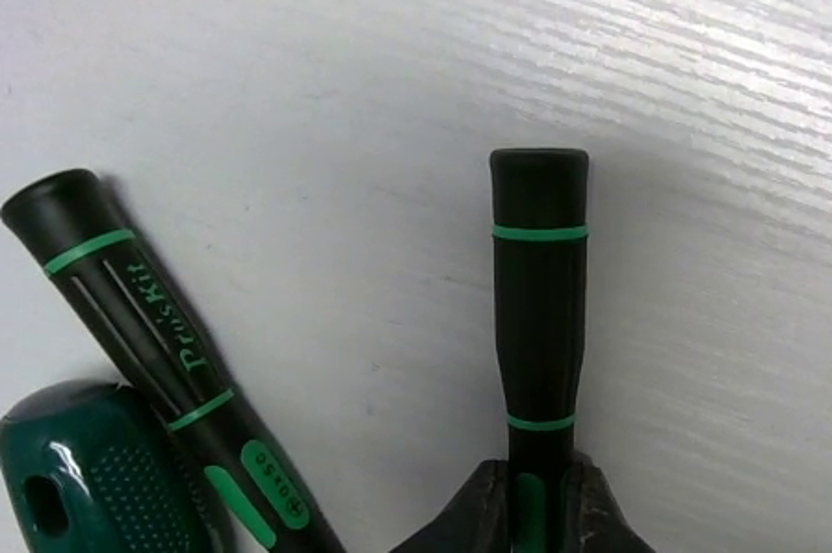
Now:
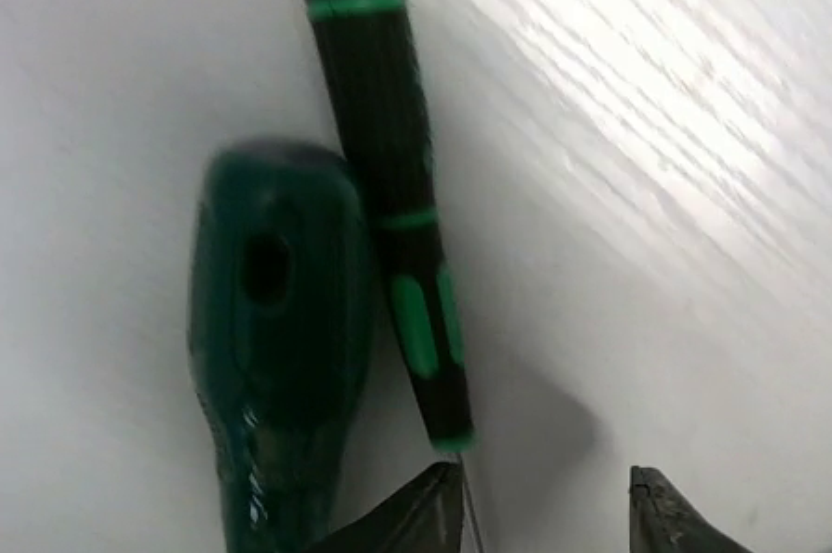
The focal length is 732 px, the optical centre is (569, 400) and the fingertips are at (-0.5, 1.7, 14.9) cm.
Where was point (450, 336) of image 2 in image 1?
[277, 507]
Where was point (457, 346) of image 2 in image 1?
[289, 512]
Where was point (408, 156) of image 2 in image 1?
[170, 363]
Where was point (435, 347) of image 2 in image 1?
[265, 521]
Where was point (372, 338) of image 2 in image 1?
[226, 528]
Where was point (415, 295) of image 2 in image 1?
[225, 481]
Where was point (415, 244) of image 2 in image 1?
[207, 435]
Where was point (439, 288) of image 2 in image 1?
[246, 466]
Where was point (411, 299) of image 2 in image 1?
[223, 485]
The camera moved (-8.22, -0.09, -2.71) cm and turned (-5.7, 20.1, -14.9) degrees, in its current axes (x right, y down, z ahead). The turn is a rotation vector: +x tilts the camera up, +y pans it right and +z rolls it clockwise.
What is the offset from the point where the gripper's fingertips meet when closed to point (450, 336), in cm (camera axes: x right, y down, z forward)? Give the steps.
Same point in image 1: (277, 507)
Lens distortion: small
With the camera's turn undone = (277, 507) rotated by (5.7, -20.1, 14.9) degrees = (-95, 314)
Disparity in x = -95 - 450 = -545 px
Pixels from centre = -95 - 569 = -664 px
Depth = (focal length × move right - pixels from centre × move ahead) / disparity = (732 × (-8.22) - (-664) × (-2.71)) / (-545) = (-6017.04 - 1799.44) / (-545) = -7816.48 / (-545) = 14.3 cm
Right of the camera = (x - centre x) × depth / focal length = (450 - 569) × 14.3 / 732 = -2.3 cm
Down from the camera = (y - centre y) × depth / focal length = (336 - 400) × 14.3 / 732 = -1.3 cm
From the fingertips = (right, down, depth) - fingertips = (-2.3, -1.3, 14.3) - (-0.5, 1.7, 14.9) = (-1.8, -3.0, -0.6) cm
Between the fingers? no
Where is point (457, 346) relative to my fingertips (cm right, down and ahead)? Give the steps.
Same point in image 1: (289, 512)
Lens distortion: small
With the camera's turn undone = (289, 512) rotated by (5.7, -20.1, 14.9) degrees = (-78, 324)
Disparity in x = -78 - 457 = -535 px
Pixels from centre = -78 - 569 = -647 px
Depth = (focal length × move right - pixels from centre × move ahead) / disparity = (732 × (-8.22) - (-647) × (-2.71)) / (-535) = (-6017.04 - 1753.37) / (-535) = -7770.41 / (-535) = 14.5 cm
Right of the camera = (x - centre x) × depth / focal length = (457 - 569) × 14.5 / 732 = -2.2 cm
Down from the camera = (y - centre y) × depth / focal length = (346 - 400) × 14.5 / 732 = -1.1 cm
From the fingertips = (right, down, depth) - fingertips = (-2.2, -1.1, 14.5) - (-0.5, 1.7, 14.9) = (-1.7, -2.8, -0.4) cm
Between the fingers? no
